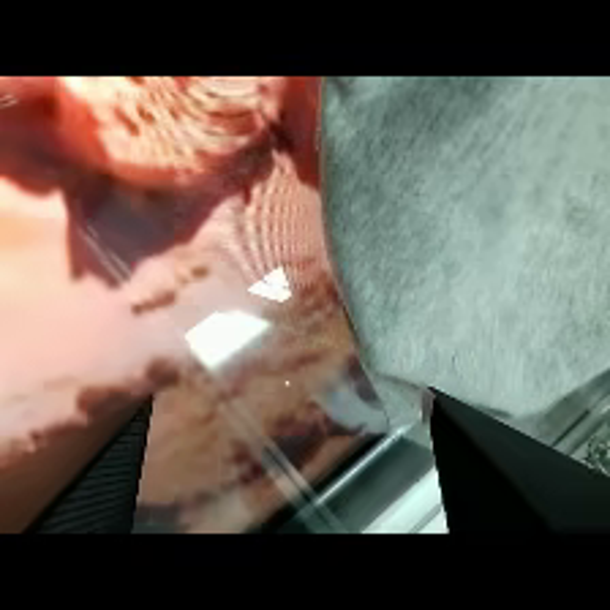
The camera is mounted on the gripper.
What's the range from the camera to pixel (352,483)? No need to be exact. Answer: about 350 mm
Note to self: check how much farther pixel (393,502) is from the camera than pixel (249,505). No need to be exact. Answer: about 70 mm
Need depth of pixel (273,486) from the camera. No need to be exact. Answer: about 314 mm
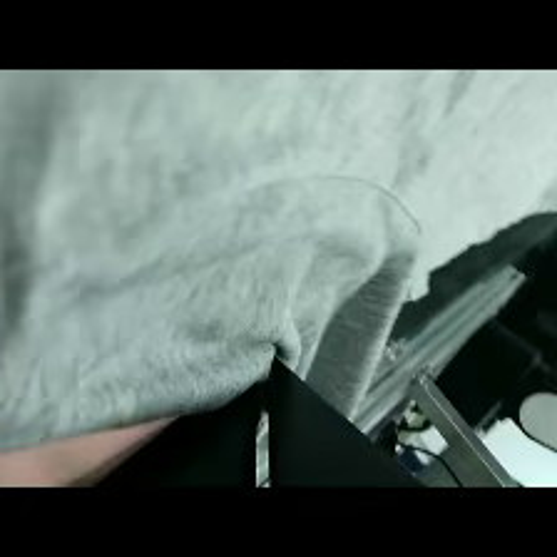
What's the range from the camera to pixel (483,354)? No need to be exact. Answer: about 663 mm
